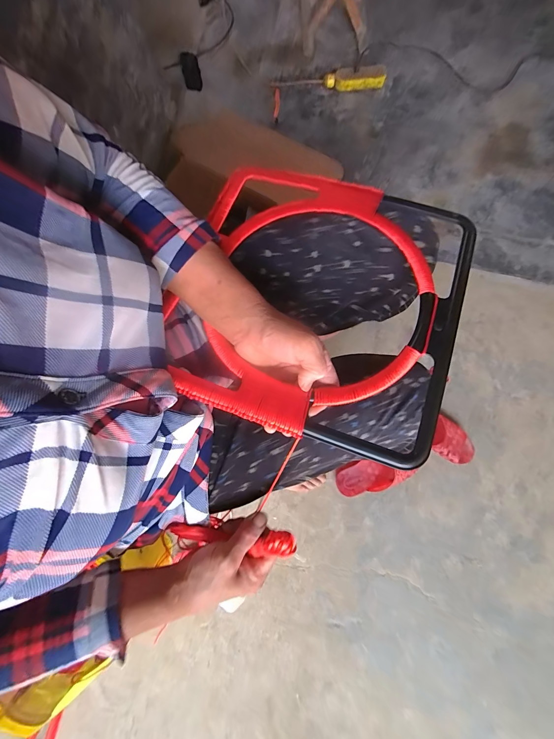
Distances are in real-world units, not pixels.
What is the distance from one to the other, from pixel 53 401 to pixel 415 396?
1.275 feet

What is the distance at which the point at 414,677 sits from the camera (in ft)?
2.115

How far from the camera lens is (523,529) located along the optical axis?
710mm

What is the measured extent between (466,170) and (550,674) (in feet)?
4.339

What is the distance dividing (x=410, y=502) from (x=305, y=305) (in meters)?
0.604

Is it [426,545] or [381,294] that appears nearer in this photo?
[381,294]

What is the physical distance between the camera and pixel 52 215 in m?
0.196

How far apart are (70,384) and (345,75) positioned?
127.0 centimetres

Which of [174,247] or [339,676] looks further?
[339,676]

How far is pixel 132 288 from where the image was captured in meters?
0.243

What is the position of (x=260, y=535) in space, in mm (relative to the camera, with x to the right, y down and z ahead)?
(-19, 191, 341)

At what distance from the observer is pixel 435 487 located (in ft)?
2.419

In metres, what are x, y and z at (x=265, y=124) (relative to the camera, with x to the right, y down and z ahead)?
(-0.036, -0.807, 0.974)

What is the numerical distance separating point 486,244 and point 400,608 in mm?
996

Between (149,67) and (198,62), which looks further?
(198,62)

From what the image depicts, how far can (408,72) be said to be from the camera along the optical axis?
103.6cm

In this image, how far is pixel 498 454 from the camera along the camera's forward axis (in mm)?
735

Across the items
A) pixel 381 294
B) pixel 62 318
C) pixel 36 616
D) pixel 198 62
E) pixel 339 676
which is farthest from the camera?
pixel 198 62

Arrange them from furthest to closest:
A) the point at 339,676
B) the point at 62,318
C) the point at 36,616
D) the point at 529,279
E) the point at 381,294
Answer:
the point at 529,279 > the point at 339,676 > the point at 381,294 > the point at 36,616 > the point at 62,318

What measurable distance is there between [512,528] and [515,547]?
4.1 centimetres

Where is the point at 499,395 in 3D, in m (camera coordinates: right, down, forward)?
(0.575, 0.068, 0.764)

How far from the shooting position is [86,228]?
8.75 inches

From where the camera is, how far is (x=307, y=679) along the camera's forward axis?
2.160ft
